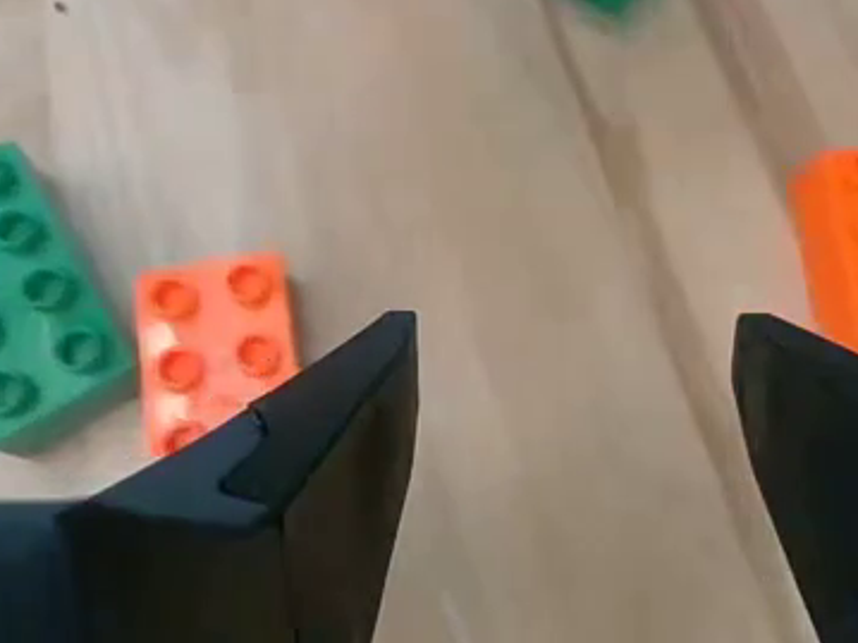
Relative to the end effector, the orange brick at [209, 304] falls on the left.
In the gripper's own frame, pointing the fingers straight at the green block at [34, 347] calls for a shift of 109 millimetres to the left and 24 millimetres down.
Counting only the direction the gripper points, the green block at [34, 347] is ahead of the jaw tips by 46 millimetres.
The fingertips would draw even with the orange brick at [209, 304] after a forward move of 56 millimetres.
